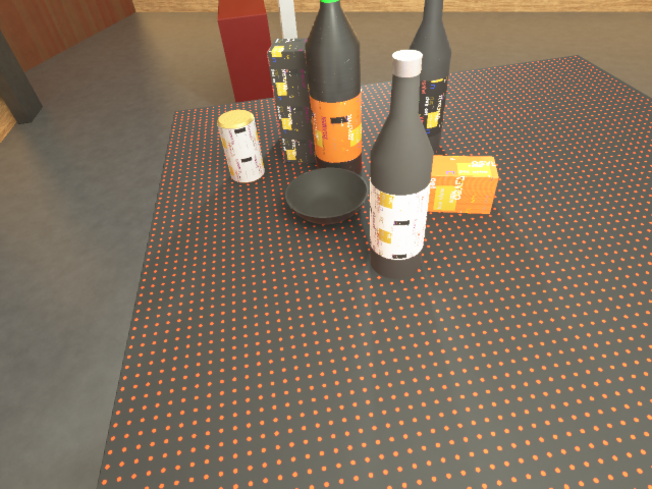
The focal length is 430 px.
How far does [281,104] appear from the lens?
777 millimetres

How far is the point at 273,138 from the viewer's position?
94.1cm

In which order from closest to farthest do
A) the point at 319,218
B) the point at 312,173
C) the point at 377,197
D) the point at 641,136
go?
the point at 377,197
the point at 319,218
the point at 312,173
the point at 641,136

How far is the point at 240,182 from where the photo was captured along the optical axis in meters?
0.819

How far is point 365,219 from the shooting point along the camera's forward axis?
71.9 centimetres

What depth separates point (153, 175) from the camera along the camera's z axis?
2108 millimetres

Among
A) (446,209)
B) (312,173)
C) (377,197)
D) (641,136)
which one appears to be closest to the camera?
(377,197)

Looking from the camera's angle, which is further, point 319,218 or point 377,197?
point 319,218

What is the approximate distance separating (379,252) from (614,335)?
30.7 cm

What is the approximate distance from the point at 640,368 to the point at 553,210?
28.9cm

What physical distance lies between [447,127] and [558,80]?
0.365m

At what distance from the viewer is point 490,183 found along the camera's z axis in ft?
2.185

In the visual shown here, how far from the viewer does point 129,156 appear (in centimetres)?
226.2

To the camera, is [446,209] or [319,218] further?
[446,209]

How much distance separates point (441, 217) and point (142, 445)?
20.94 inches

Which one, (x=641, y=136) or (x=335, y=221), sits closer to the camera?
(x=335, y=221)

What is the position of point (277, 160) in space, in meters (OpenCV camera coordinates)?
(-0.099, -0.172, 0.873)

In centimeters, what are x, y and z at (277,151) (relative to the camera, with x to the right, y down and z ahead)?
(-10.2, -19.6, 89.9)

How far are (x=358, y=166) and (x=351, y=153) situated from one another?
3.9 cm

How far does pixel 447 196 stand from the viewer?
0.694 metres

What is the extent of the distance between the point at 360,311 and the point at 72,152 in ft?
7.686

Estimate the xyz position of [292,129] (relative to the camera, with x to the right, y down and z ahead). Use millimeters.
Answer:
(-63, -217, 810)

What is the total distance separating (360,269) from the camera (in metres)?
0.637
